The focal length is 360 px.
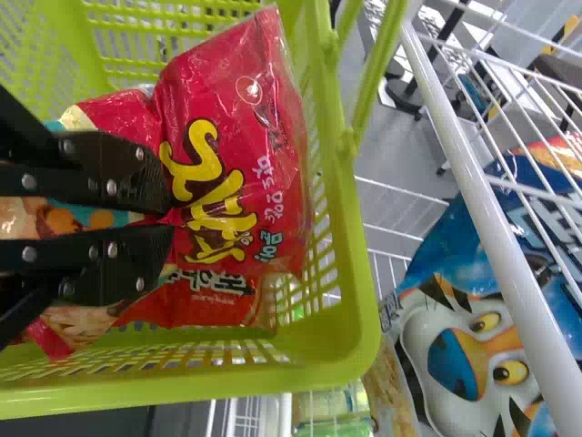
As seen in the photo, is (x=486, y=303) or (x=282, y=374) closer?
(x=282, y=374)

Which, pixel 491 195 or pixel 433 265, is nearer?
pixel 491 195

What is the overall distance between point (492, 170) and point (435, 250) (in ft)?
0.29

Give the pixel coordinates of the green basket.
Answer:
(356, 273)

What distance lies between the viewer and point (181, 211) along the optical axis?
176 mm

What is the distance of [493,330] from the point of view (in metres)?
0.27

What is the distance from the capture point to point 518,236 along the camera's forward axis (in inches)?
10.93

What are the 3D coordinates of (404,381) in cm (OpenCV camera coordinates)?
(9.5, 14.4, 31.0)

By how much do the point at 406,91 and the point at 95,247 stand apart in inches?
102.21

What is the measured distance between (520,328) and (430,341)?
20.2cm

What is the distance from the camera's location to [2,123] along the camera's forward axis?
0.09 m

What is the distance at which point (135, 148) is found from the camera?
0.14 meters

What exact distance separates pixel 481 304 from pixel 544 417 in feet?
0.27

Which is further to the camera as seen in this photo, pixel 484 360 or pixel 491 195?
pixel 484 360

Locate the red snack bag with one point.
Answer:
[227, 118]

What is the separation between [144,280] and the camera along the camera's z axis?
0.484 ft

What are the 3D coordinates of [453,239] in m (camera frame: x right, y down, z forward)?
(0.145, 0.022, 0.327)

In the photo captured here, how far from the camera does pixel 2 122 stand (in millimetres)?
94

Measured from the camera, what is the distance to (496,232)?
0.451 feet
